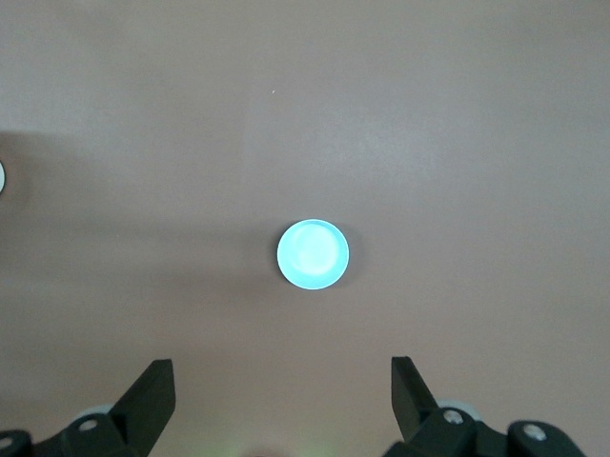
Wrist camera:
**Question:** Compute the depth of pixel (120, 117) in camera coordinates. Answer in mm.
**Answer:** 633 millimetres

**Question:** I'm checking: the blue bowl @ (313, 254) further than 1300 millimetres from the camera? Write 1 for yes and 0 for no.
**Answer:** 0

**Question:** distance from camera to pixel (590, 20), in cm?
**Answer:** 60.4 centimetres

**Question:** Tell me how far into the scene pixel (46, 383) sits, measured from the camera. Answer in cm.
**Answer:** 70.0 centimetres

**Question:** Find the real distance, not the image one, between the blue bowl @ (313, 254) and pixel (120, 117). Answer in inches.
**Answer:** 16.1 inches

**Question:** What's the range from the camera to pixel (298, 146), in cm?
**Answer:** 63.7 centimetres

